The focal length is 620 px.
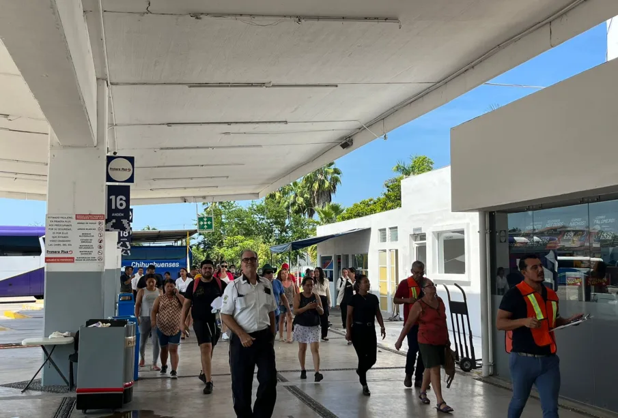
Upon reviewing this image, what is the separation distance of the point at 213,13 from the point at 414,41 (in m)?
2.71

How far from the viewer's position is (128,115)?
1129 cm

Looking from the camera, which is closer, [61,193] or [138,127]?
[61,193]

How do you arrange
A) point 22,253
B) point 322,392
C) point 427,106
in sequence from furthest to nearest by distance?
1. point 22,253
2. point 427,106
3. point 322,392

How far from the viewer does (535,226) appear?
8.68 m

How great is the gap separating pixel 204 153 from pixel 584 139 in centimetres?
985

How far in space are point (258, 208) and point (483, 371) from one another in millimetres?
33868

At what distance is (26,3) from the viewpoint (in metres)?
4.19

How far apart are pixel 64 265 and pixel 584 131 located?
703 centimetres

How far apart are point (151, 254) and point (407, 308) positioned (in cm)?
1957

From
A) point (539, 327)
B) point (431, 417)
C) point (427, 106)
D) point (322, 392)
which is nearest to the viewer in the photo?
point (539, 327)

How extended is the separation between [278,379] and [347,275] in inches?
259

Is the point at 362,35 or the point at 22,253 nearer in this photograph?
the point at 362,35

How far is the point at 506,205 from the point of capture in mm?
8758

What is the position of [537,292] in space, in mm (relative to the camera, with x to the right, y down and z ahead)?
(2046, 745, 5590)

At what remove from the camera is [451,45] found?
836 cm

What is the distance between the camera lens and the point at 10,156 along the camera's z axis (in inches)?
563

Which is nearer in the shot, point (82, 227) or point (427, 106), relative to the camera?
point (82, 227)

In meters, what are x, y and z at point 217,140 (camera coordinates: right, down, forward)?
(-1.99, -1.50, 13.59)

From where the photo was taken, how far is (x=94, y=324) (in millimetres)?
8203

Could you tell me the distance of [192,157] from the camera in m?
15.6

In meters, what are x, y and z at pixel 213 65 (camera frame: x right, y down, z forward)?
(-1.32, -1.99, 8.65)

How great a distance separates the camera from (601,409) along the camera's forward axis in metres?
7.26
